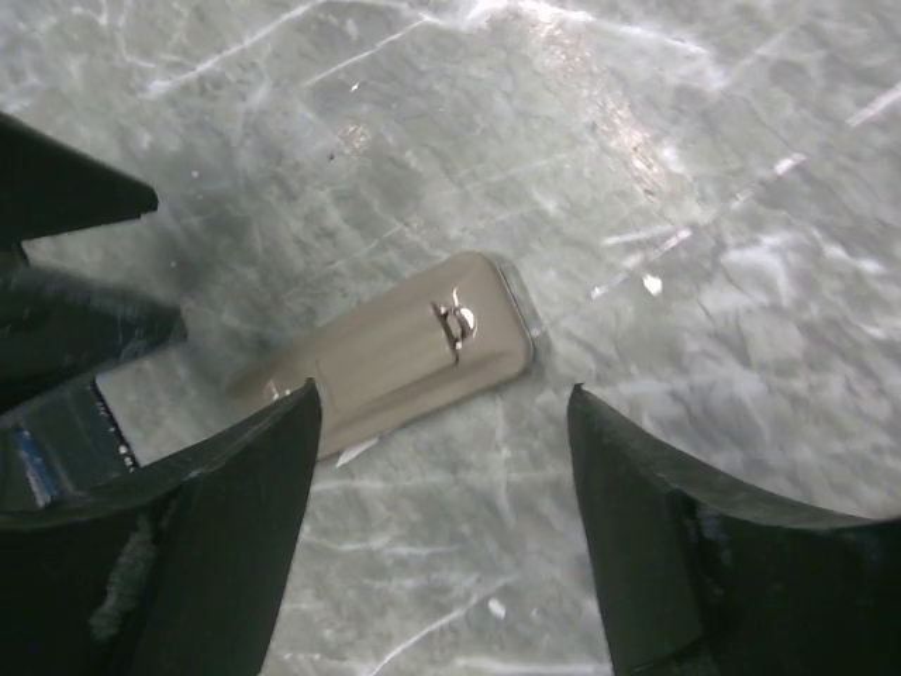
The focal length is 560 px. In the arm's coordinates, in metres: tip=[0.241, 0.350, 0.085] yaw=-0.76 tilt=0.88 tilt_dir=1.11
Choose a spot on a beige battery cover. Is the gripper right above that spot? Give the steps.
Beige battery cover: pixel (442, 338)
Where the gripper would land: (498, 379)
Error right in the picture ~ -0.019 m
Error up in the picture ~ 0.015 m
Picture right, in the arm's axes = (cos(yaw), sin(yaw)) = (cos(-0.76), sin(-0.76)) = (0.725, -0.689)
Picture up, in the arm's axes = (-sin(yaw), cos(yaw)) = (0.689, 0.725)
Move = error right * picture right + error up * picture up = -0.019 * (0.725, -0.689) + 0.015 * (0.689, 0.725) = (-0.003, 0.024) m
Goal = tip + move = (0.241, 0.350) + (-0.003, 0.024) = (0.238, 0.374) m
Length of the move = sqrt((-0.003)**2 + 0.024**2) = 0.024 m
Lined up (within 0.02 m)? 0.024 >= 0.02, so no
